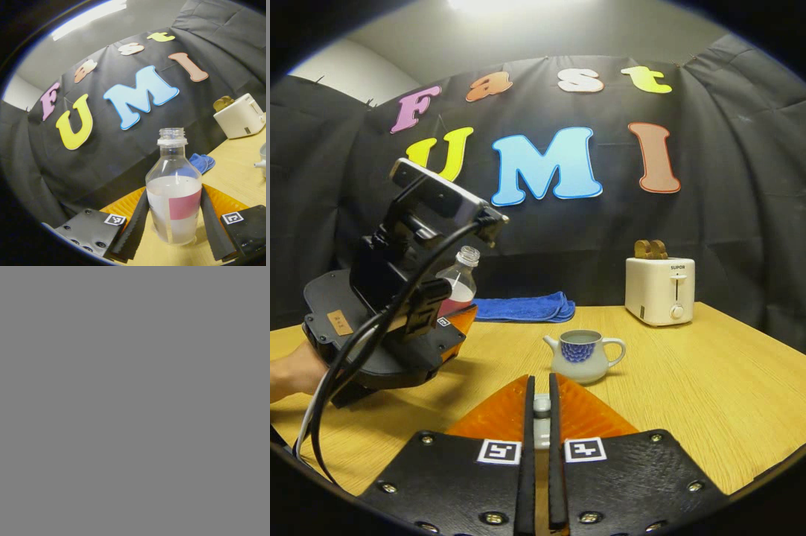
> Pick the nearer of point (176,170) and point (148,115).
point (176,170)
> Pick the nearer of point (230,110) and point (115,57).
point (230,110)
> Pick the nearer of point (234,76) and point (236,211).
point (236,211)
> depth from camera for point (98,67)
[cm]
74.5
